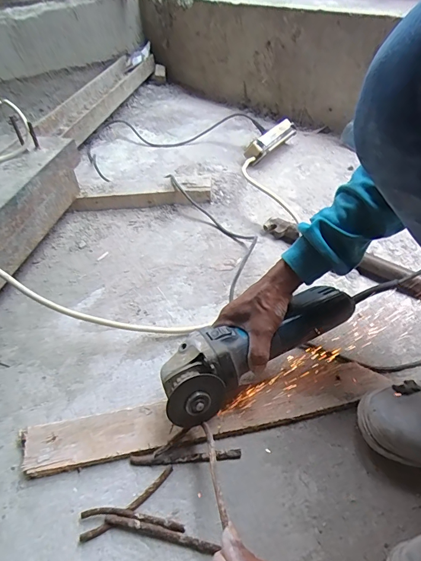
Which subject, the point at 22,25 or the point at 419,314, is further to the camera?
the point at 22,25

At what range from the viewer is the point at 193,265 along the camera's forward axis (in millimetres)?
712

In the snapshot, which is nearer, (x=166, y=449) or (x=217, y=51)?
(x=166, y=449)

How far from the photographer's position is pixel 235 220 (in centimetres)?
80.4

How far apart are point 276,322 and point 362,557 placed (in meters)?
0.245

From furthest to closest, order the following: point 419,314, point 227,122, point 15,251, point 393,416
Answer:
point 227,122, point 15,251, point 419,314, point 393,416

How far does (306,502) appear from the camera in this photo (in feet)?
1.378

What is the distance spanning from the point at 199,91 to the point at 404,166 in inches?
51.90

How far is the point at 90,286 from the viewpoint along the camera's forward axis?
2.276ft

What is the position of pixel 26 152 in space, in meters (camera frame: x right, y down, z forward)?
(-0.357, -0.250, 0.757)

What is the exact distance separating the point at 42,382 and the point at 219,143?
78.8cm

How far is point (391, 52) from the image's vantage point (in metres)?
0.228

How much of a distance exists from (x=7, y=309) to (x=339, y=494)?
57.1 centimetres

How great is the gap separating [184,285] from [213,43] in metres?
0.992

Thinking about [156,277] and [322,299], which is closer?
[322,299]

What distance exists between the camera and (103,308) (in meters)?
0.652

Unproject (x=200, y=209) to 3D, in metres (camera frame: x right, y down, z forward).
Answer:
(-0.021, -0.153, 0.839)

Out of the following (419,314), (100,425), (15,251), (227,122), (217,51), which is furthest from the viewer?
(217,51)

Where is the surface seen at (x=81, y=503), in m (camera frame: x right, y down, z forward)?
(-0.145, 0.251, 0.437)

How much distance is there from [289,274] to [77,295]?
392 mm

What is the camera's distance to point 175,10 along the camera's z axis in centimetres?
135.4

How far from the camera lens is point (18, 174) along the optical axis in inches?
27.69

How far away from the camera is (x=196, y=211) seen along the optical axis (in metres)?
0.844
